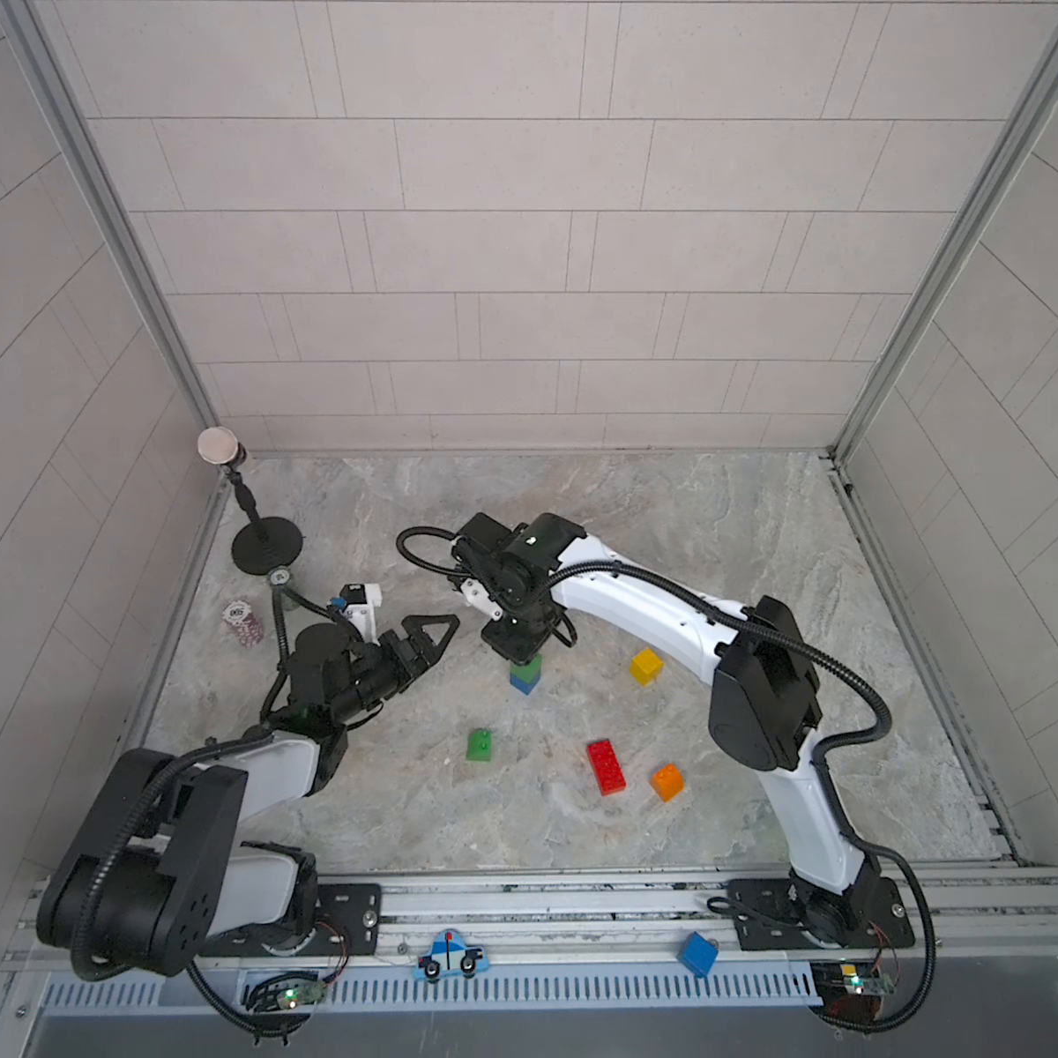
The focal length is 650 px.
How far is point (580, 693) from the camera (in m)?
0.915
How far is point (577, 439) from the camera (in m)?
1.214
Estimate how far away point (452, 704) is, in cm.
90.2
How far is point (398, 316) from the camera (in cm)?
103.1
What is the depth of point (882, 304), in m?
1.017
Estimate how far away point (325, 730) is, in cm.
69.7
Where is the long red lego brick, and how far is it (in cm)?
(603, 756), 83.1 cm
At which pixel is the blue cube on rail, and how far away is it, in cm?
(697, 954), 69.9 cm
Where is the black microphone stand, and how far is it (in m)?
(271, 546), 1.060 m
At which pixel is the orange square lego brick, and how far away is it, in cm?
(669, 782), 82.2 cm
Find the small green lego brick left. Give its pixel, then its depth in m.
(479, 746), 0.846 m
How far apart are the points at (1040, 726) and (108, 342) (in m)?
1.321
